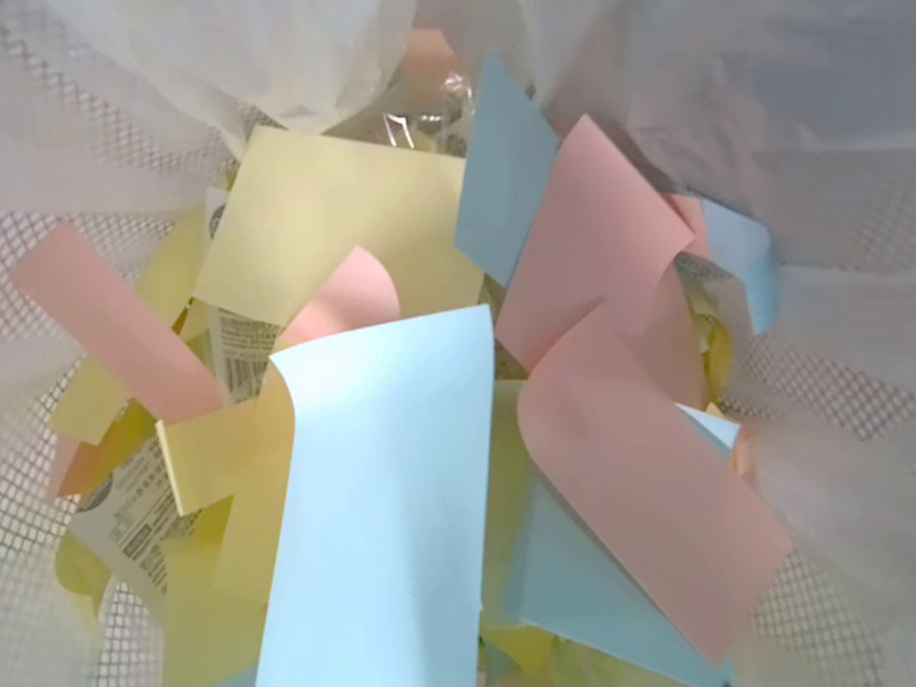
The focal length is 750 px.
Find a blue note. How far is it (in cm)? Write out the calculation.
Pixel: (513, 138)
Opposite edges: (493, 278), (522, 89)
Apparent size = sqrt((522 - 493)^2 + (278 - 89)^2) = 191 px
Actual size: about 5.0 cm
Distance = focal length * actual size / apparent size = 750 * 5.0 / 191 = 19.6 cm
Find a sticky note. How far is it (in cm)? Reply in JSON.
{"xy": [372, 625], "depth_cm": 13.9}
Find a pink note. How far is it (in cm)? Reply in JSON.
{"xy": [624, 458], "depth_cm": 18.9}
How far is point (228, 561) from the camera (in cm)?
17.4
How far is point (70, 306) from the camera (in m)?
0.173
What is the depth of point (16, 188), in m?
0.144
